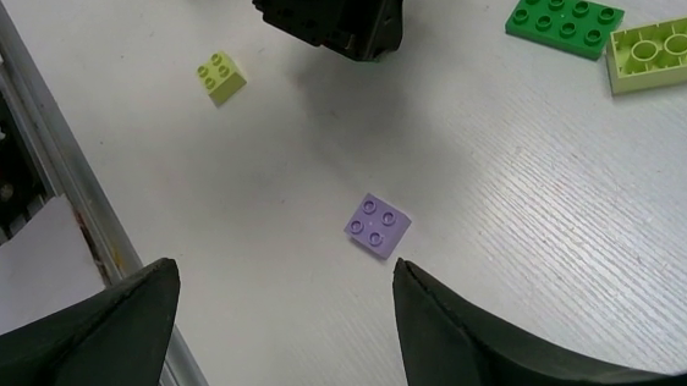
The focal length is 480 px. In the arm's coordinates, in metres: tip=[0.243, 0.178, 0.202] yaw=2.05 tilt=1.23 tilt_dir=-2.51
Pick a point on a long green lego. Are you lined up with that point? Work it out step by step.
Long green lego: pixel (567, 23)
Spot straight below the gripper: (411, 324)
Gap right in the image ≈ 0.117 m
Gap up in the image ≈ 0.187 m
Image right, in the arm's axes = (cos(yaw), sin(yaw)) = (cos(2.05), sin(2.05)) = (-0.461, 0.887)
Image up, in the arm's axes = (-sin(yaw), cos(yaw)) = (-0.887, -0.461)
Move = gap right · image right + gap up · image up = 0.117 · (-0.461, 0.887) + 0.187 · (-0.887, -0.461) = (-0.220, 0.018) m
Target = tip + move = (0.243, 0.178) + (-0.220, 0.018) = (0.023, 0.196) m
Length of the move = √((-0.220)² + 0.018²) = 0.221 m
Lined up (within 0.02 m)? 0.221 ≥ 0.02, so no
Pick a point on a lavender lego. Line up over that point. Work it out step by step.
Lavender lego: pixel (377, 225)
Spot straight below the gripper: (411, 324)
Gap right in the image ≈ -0.015 m
Gap up in the image ≈ 0.063 m
Image right, in the arm's axes = (cos(yaw), sin(yaw)) = (cos(2.05), sin(2.05)) = (-0.461, 0.887)
Image up, in the arm's axes = (-sin(yaw), cos(yaw)) = (-0.887, -0.461)
Move = gap right · image right + gap up · image up = -0.015 · (-0.461, 0.887) + 0.063 · (-0.887, -0.461) = (-0.049, -0.042) m
Target = tip + move = (0.243, 0.178) + (-0.049, -0.042) = (0.194, 0.136) m
Length of the move = √((-0.049)² + (-0.042)²) = 0.065 m
Lined up to begin with (within 0.02 m)? 0.065 ≥ 0.02, so no
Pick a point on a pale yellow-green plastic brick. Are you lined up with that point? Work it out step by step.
Pale yellow-green plastic brick: pixel (649, 56)
Spot straight below the gripper: (411, 324)
Gap right in the image ≈ 0.155 m
Gap up in the image ≈ 0.149 m
Image right, in the arm's axes = (cos(yaw), sin(yaw)) = (cos(2.05), sin(2.05)) = (-0.461, 0.887)
Image up, in the arm's axes = (-sin(yaw), cos(yaw)) = (-0.887, -0.461)
Move = gap right · image right + gap up · image up = 0.155 · (-0.461, 0.887) + 0.149 · (-0.887, -0.461) = (-0.204, 0.069) m
Target = tip + move = (0.243, 0.178) + (-0.204, 0.069) = (0.039, 0.247) m
Length of the move = √((-0.204)² + 0.069²) = 0.215 m
Lined up (within 0.02 m)? 0.215 ≥ 0.02, so no
